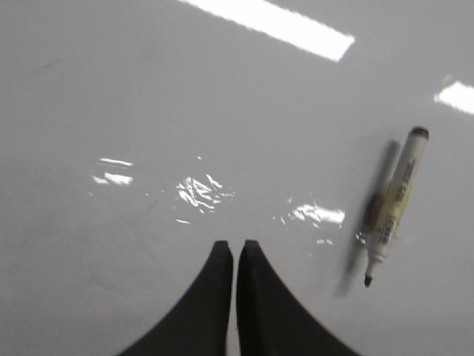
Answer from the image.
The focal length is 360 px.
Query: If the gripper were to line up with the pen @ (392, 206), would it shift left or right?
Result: right
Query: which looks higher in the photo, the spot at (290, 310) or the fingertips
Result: the fingertips
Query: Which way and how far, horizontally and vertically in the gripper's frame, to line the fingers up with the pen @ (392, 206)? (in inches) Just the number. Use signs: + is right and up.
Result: [4.7, -2.2]
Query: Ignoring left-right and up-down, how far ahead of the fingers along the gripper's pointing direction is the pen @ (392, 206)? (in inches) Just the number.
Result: 5.8
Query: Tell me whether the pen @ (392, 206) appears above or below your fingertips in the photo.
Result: above
